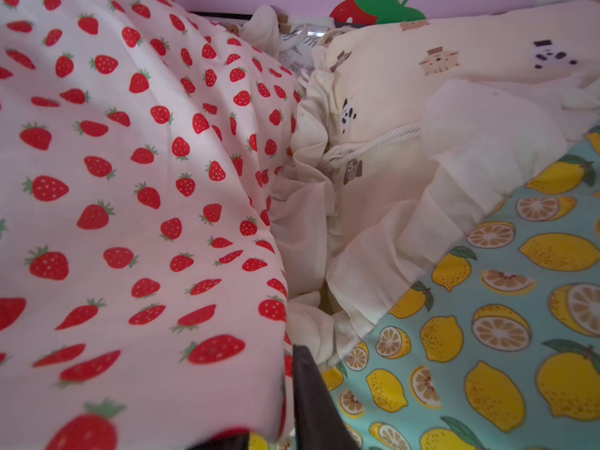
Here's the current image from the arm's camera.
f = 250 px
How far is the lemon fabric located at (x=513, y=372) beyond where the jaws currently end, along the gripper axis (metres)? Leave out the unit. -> 0.011
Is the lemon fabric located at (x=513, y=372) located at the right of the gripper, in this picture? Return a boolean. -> true
